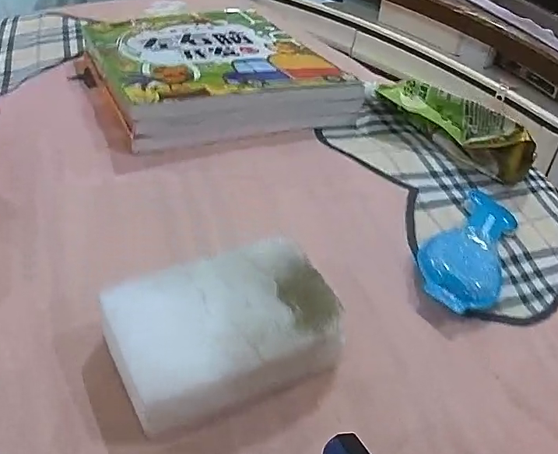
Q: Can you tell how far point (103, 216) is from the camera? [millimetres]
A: 223 mm, roughly.
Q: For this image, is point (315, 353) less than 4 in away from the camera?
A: Nope
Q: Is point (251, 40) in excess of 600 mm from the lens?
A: Nope
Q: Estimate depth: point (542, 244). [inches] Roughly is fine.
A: That's 11 in.
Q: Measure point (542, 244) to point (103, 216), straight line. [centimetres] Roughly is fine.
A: That's roughly 25 cm.
